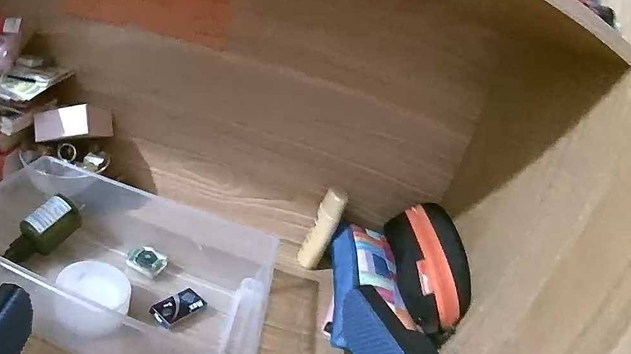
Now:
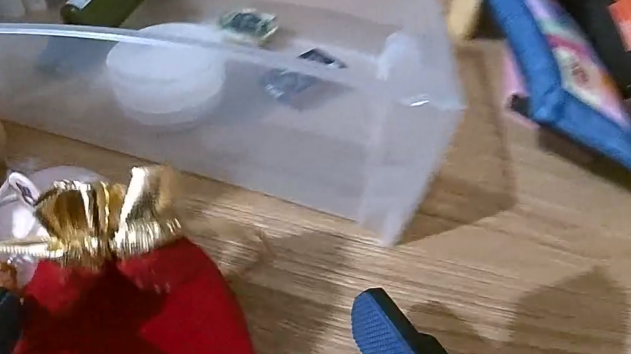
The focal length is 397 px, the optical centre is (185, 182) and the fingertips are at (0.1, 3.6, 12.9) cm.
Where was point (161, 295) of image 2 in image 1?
out of view
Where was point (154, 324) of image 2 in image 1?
out of view
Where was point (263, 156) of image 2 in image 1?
out of view
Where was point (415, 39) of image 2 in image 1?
[262, 284]
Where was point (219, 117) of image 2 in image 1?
[119, 333]
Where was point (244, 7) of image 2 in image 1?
[147, 246]
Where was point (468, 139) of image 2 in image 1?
out of view
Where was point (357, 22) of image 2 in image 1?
[228, 258]
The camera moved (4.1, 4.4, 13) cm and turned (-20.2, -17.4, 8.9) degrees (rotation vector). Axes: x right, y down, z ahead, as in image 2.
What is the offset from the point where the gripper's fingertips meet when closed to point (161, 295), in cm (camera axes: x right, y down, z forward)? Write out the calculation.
In image 1: out of view, so can't triangulate
Depth by eye ≈ 11.0 cm
Right of the camera = (x − centre x) × depth ÷ focal length = (161 − 185) × 11.0 ÷ 397 = -0.7 cm
Down from the camera = (y − centre y) × depth ÷ focal length = (295 − 182) × 11.0 ÷ 397 = 3.1 cm
Offset = (right, down, depth) − fingertips = (-0.7, 3.1, 11.0) − (0.1, 3.6, 12.9) = (-0.8, -0.5, -1.9) cm
Is that point where the fingertips would close? yes
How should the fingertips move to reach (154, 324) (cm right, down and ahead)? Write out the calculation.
In image 1: out of view, so can't triangulate
Depth by eye ≈ 11.2 cm
Right of the camera ≈ -0.9 cm
Down from the camera ≈ 4.2 cm
Offset = (right, down, depth) − fingertips = (-0.9, 4.2, 11.2) − (0.1, 3.6, 12.9) = (-1.0, 0.6, -1.7) cm
Is that point where the fingertips would close? yes
